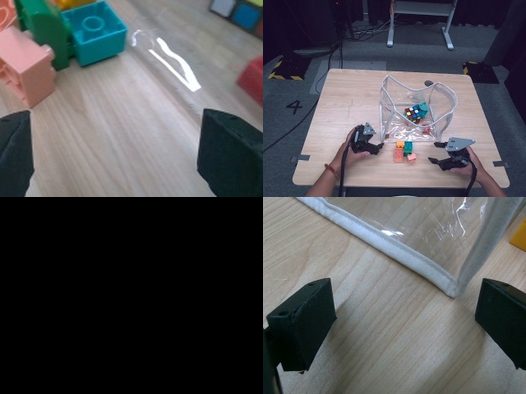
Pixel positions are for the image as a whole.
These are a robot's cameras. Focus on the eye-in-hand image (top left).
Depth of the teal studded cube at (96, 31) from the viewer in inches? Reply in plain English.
The depth of the teal studded cube at (96, 31) is 6.7 inches.
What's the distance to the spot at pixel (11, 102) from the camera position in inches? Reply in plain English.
By my estimate, the spot at pixel (11, 102) is 6.2 inches from the camera.
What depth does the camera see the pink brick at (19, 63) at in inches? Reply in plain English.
Along the camera's viewing axis, the pink brick at (19, 63) is 5.3 inches out.
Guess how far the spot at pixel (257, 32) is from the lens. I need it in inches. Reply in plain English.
The spot at pixel (257, 32) is at a depth of 8.5 inches.
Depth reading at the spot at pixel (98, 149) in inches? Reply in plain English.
The depth at the spot at pixel (98, 149) is 5.9 inches.
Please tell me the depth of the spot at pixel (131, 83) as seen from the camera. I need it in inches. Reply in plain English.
Relative to the camera, the spot at pixel (131, 83) sits at a depth of 7.0 inches.
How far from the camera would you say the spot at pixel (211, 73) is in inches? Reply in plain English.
The spot at pixel (211, 73) has a depth from the camera of 7.6 inches.
